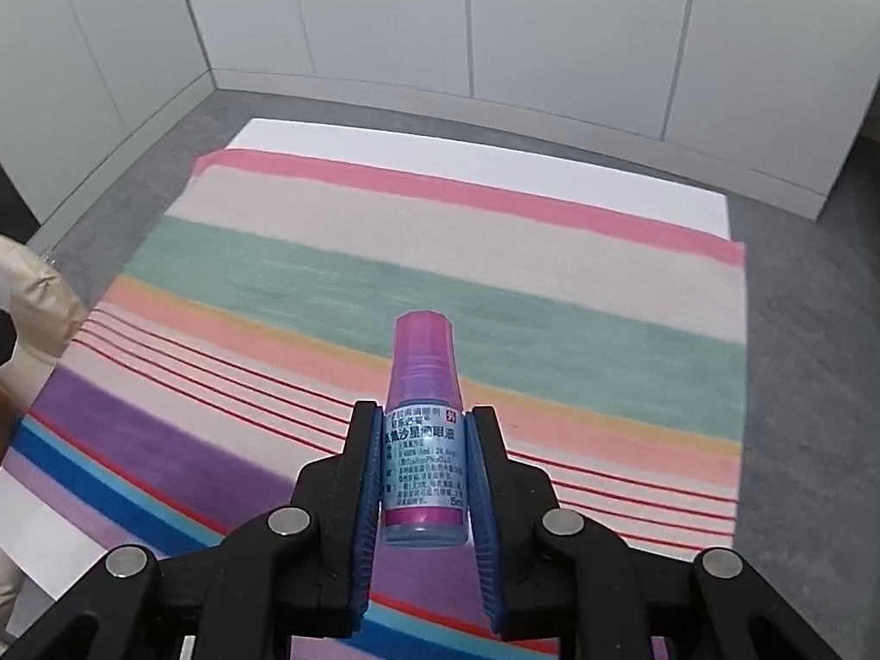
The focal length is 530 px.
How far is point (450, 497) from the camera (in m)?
0.099
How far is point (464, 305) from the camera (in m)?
0.408
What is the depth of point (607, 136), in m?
1.155
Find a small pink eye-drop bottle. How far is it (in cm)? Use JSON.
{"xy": [422, 430], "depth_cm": 10.9}
